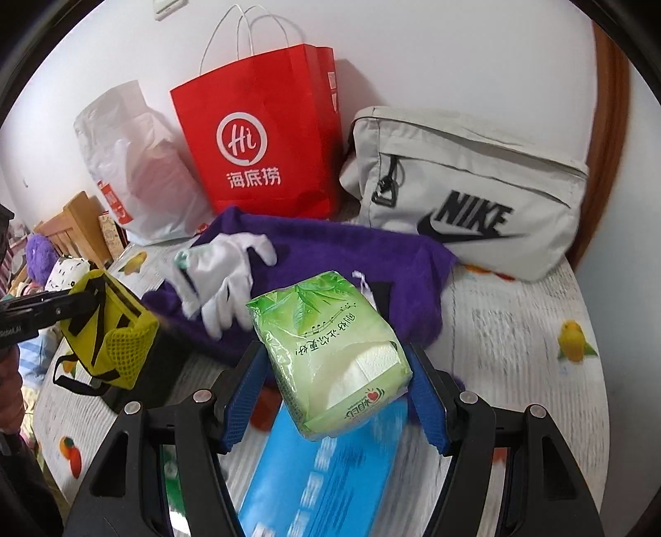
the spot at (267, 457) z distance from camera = 5.4 in
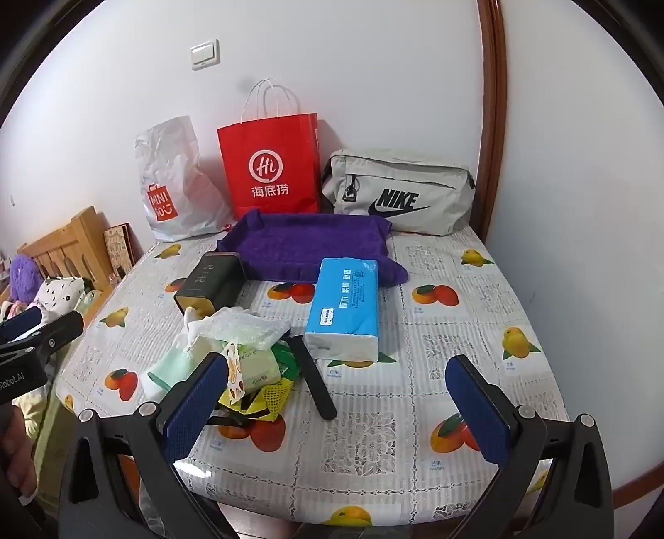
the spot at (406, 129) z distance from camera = 23.3 in
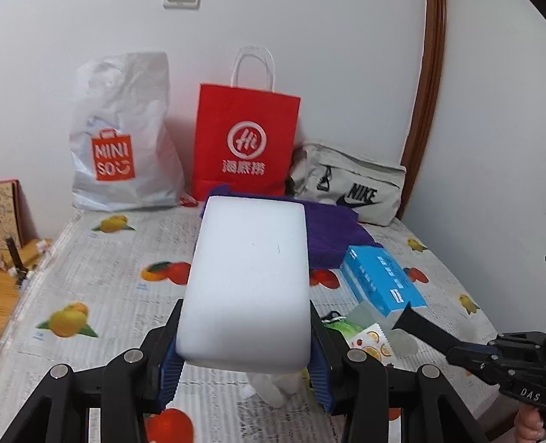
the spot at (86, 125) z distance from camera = 14.3 in
